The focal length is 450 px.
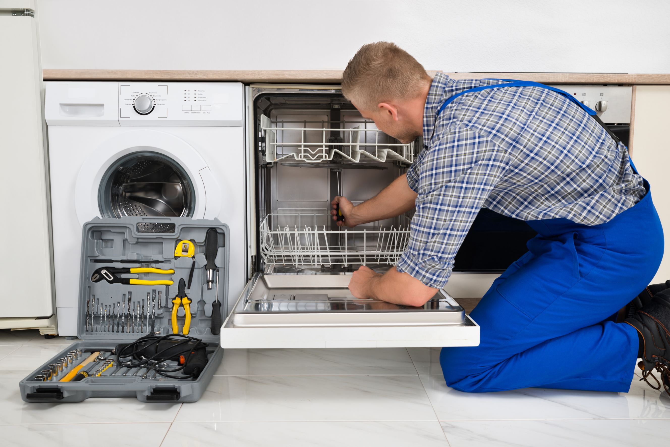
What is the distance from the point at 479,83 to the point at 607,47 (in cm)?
165

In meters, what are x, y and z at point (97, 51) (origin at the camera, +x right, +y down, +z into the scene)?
(-1.20, -0.87, 2.27)

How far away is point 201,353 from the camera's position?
134cm

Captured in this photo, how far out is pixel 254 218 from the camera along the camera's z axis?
1648 mm

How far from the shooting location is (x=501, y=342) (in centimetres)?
123

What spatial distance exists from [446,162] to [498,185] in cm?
25

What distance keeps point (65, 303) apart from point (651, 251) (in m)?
1.89

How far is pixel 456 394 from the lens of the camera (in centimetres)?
128

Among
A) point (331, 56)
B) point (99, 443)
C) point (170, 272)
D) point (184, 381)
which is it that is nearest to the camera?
point (99, 443)

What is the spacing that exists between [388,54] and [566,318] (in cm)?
85

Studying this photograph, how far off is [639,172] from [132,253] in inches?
72.3

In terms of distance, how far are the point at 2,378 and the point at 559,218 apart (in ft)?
5.52

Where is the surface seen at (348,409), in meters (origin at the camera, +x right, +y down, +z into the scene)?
(0.04, 0.49, 1.17)

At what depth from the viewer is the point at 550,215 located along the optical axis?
1163mm

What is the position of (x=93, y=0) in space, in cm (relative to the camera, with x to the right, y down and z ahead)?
(-120, -111, 223)

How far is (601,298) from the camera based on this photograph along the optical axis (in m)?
1.21

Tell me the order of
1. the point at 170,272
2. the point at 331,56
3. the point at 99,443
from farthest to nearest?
the point at 331,56 > the point at 170,272 > the point at 99,443

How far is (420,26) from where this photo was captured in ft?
7.55

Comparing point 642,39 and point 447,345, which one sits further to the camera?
point 642,39

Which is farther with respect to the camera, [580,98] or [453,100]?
[580,98]

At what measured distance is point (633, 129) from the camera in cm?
163

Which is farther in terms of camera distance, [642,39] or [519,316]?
[642,39]

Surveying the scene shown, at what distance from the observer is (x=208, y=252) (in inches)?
59.0
